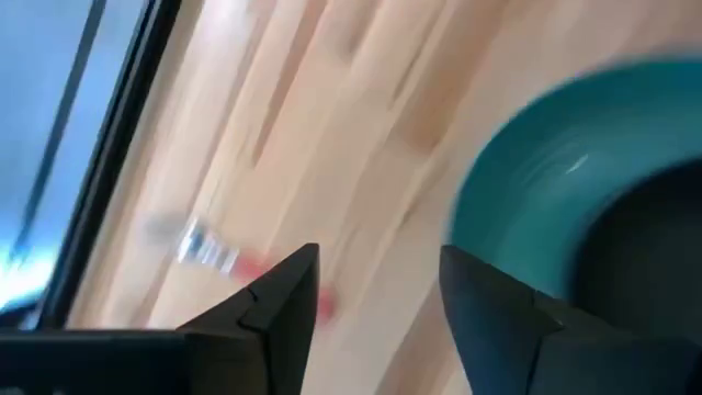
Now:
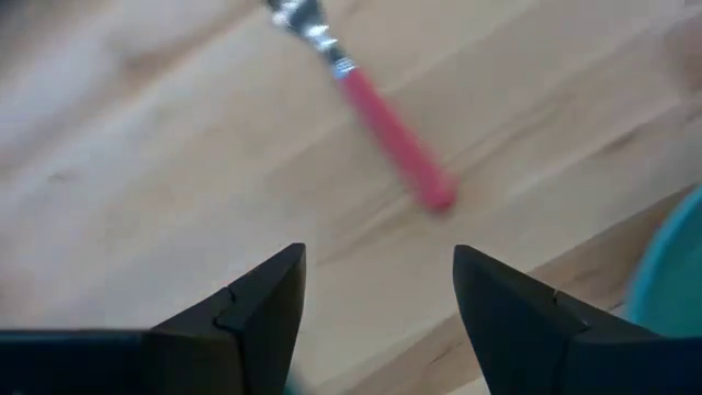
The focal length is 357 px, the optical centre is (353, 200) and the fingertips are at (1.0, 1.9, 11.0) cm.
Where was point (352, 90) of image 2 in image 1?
[240, 272]
